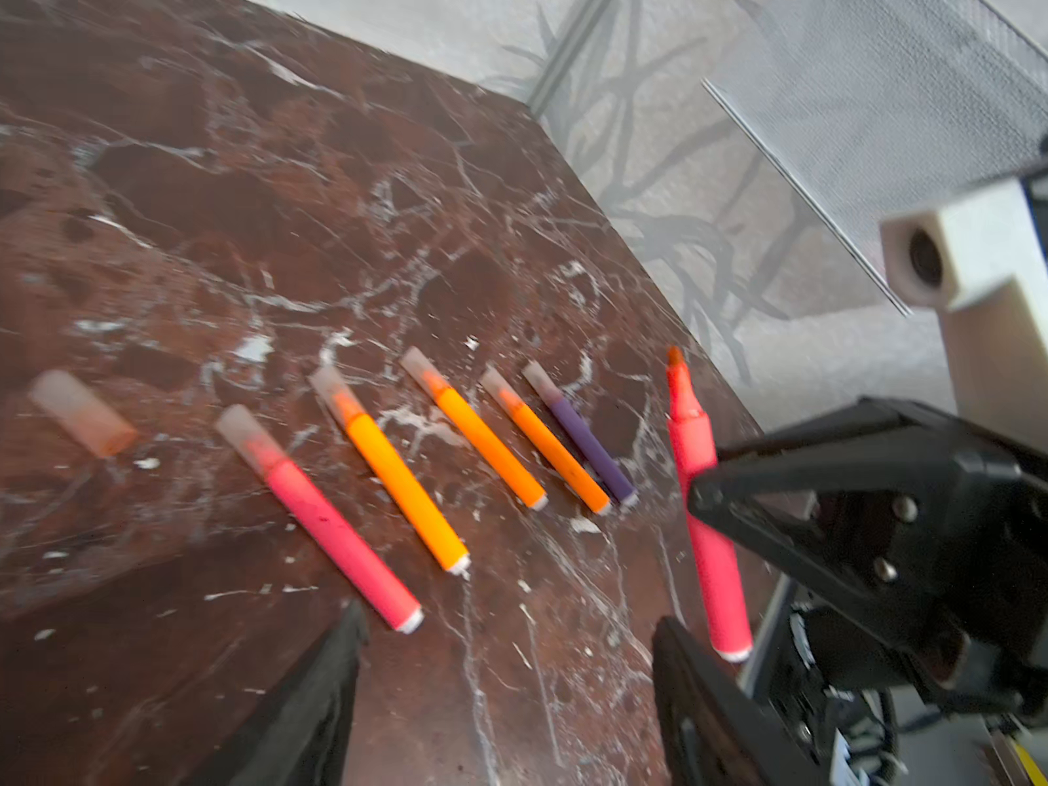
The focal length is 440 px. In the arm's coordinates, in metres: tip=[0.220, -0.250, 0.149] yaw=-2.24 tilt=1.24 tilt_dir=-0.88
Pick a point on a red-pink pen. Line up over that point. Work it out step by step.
Red-pink pen: at (688, 421)
Where the gripper would land: (320, 723)
Error right in the image ≈ 0.078 m
Error up in the image ≈ 0.079 m
Image right, in the arm's axes = (cos(yaw), sin(yaw)) = (cos(-2.24), sin(-2.24)) = (-0.620, -0.784)
Image up, in the arm's axes = (-sin(yaw), cos(yaw)) = (0.784, -0.620)
Move = error right · image right + error up · image up = 0.078 · (-0.620, -0.784) + 0.079 · (0.784, -0.620) = (0.014, -0.110) m
Target = tip + move = (0.220, -0.250) + (0.014, -0.110) = (0.234, -0.360) m
Length of the move = √(0.014² + (-0.110)²) = 0.111 m
Lined up before the move (within 0.02 m)? 0.111 ≥ 0.02, so no
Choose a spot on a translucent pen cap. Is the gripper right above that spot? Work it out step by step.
Translucent pen cap: at (239, 427)
Where the gripper would land: (320, 723)
Error right in the image ≈ -0.071 m
Error up in the image ≈ 0.109 m
Image right, in the arm's axes = (cos(yaw), sin(yaw)) = (cos(-2.24), sin(-2.24)) = (-0.620, -0.784)
Image up, in the arm's axes = (-sin(yaw), cos(yaw)) = (0.784, -0.620)
Move = error right · image right + error up · image up = -0.071 · (-0.620, -0.784) + 0.109 · (0.784, -0.620) = (0.129, -0.012) m
Target = tip + move = (0.220, -0.250) + (0.129, -0.012) = (0.349, -0.262) m
Length of the move = √(0.129² + (-0.012)²) = 0.130 m
Lined up (within 0.02 m)? 0.130 ≥ 0.02, so no
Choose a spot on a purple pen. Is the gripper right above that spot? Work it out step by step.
Purple pen: at (606, 467)
Where the gripper would land: (320, 723)
Error right in the image ≈ 0.178 m
Error up in the image ≈ 0.165 m
Image right, in the arm's axes = (cos(yaw), sin(yaw)) = (cos(-2.24), sin(-2.24)) = (-0.620, -0.784)
Image up, in the arm's axes = (-sin(yaw), cos(yaw)) = (0.784, -0.620)
Move = error right · image right + error up · image up = 0.178 · (-0.620, -0.784) + 0.165 · (0.784, -0.620) = (0.019, -0.242) m
Target = tip + move = (0.220, -0.250) + (0.019, -0.242) = (0.239, -0.492) m
Length of the move = √(0.019² + (-0.242)²) = 0.243 m
Lined up (within 0.02 m)? 0.243 ≥ 0.02, so no
